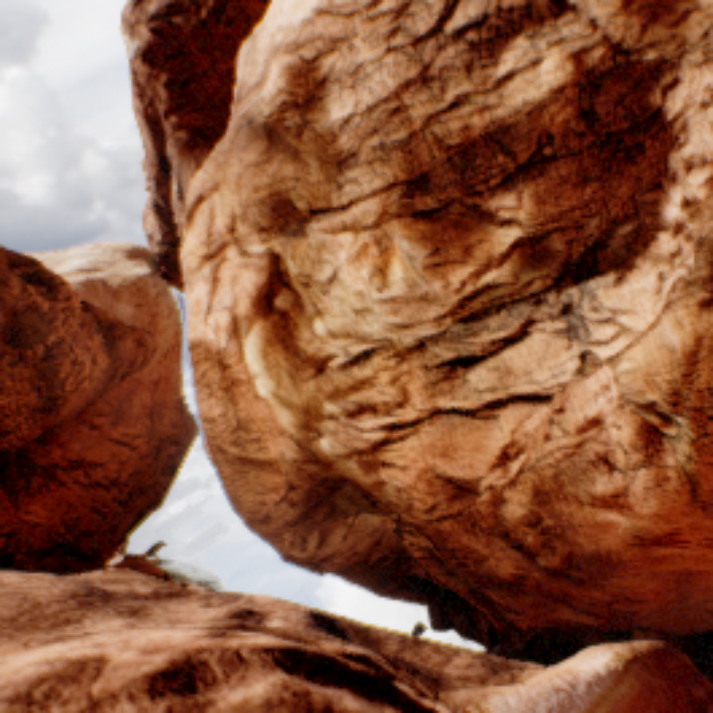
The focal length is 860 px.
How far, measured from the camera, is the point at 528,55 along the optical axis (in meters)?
22.8

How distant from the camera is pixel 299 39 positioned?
85.4 ft

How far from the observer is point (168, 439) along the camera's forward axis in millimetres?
47043

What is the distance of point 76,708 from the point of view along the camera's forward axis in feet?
14.4

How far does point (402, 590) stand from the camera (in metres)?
32.3

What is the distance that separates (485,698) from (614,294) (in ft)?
56.5

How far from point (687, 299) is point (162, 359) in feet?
109

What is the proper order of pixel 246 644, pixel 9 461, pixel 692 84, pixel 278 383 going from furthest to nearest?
pixel 9 461 > pixel 278 383 > pixel 692 84 > pixel 246 644

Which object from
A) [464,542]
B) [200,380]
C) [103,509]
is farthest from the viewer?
[103,509]

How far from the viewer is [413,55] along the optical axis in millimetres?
23804

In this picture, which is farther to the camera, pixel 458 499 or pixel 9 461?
pixel 9 461

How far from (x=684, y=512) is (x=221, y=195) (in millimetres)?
16490

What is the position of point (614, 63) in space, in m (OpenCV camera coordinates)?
(6.43, -7.06, 21.83)

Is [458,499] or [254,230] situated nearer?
[458,499]

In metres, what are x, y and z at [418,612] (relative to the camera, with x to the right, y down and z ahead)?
(3.90, 15.98, 51.59)

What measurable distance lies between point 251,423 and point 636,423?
11.5 m

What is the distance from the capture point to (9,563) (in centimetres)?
3913

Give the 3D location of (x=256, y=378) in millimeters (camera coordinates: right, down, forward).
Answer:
(-2828, 775, 25631)

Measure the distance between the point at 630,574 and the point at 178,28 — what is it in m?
37.6

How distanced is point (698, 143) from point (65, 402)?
1124 inches

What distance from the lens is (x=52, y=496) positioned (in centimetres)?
4078

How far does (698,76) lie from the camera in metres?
21.1

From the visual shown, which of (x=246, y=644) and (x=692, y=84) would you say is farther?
(x=692, y=84)
